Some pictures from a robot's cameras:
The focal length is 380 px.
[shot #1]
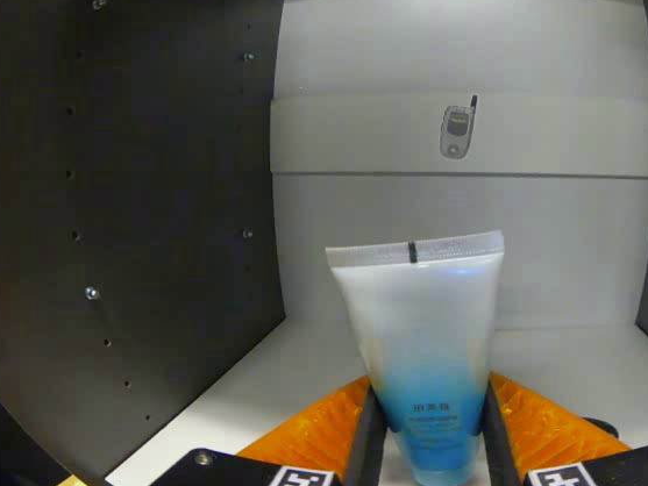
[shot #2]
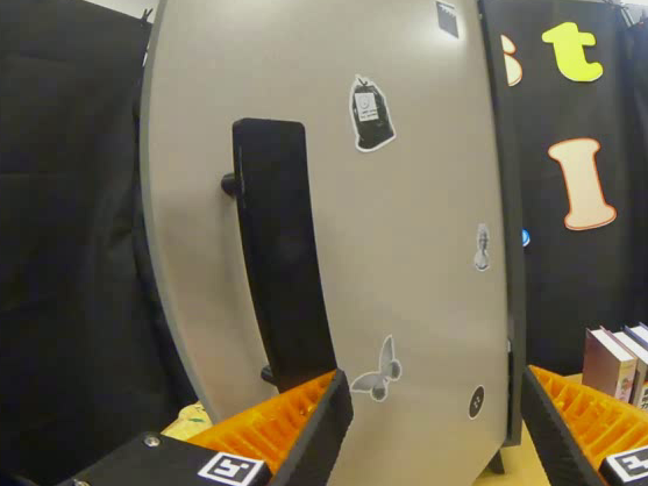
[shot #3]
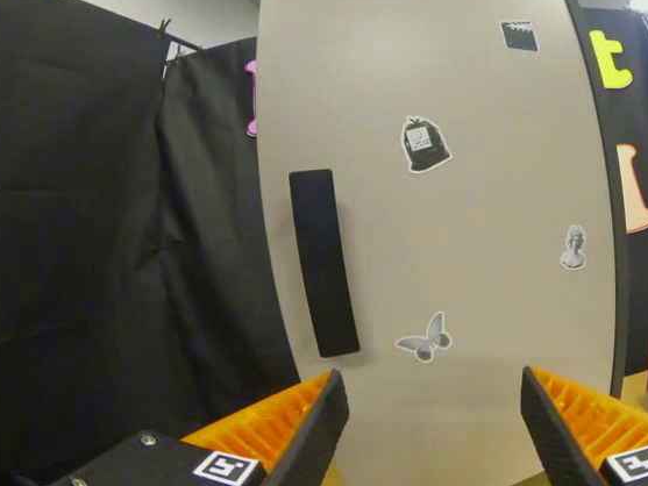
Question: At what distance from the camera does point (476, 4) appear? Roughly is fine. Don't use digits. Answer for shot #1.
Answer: two hundred forty-one millimetres

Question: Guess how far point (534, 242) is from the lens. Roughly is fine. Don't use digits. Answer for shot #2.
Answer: nine hundred eighty-three millimetres

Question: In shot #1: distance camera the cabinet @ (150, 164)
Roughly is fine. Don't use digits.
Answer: two hundred eight millimetres

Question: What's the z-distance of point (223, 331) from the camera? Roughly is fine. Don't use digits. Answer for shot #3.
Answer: one thousand ninety-two millimetres

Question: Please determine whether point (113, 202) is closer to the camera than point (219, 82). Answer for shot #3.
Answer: yep

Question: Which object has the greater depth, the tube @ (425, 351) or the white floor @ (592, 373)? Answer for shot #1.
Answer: the white floor

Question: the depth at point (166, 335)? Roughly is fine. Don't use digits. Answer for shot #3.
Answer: one thousand fifty-eight millimetres

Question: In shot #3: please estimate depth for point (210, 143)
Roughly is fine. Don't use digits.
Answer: one thousand one hundred eighty-eight millimetres

